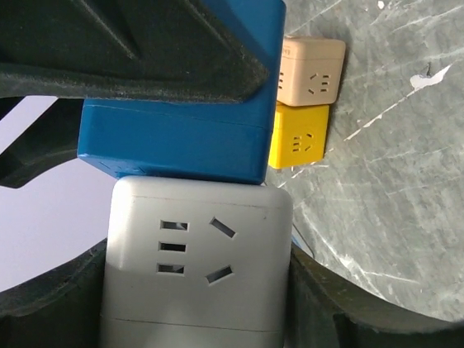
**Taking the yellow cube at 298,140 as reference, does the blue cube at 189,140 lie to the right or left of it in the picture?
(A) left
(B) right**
A

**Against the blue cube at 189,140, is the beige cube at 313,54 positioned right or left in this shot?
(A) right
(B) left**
A

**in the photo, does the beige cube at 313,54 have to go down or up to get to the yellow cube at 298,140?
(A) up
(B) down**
B

